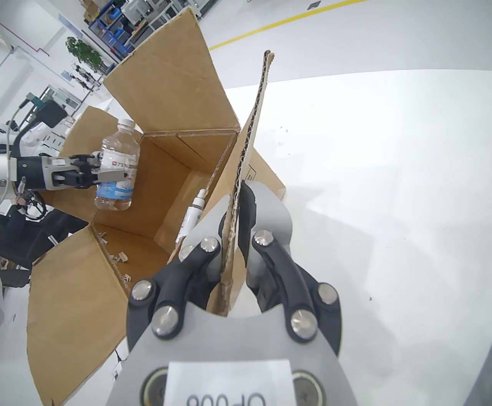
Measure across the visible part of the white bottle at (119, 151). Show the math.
Physical size: about 17.2 cm
Edge pixels: (112, 210), (124, 119)
Size in the image = sqrt((124 - 112)^2 + (210 - 119)^2) = 92 px
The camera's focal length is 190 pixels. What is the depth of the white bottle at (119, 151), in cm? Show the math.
Depth = focal length * physical size / size in the image = 190 * 17.2 / 92 = 35.5 cm
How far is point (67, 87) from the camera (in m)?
5.121
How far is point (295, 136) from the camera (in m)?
0.377
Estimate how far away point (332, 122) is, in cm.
34.1
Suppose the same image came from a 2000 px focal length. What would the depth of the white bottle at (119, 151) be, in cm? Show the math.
Depth = focal length * physical size / size in the image = 2000 * 17.2 / 92 = 373.9 cm
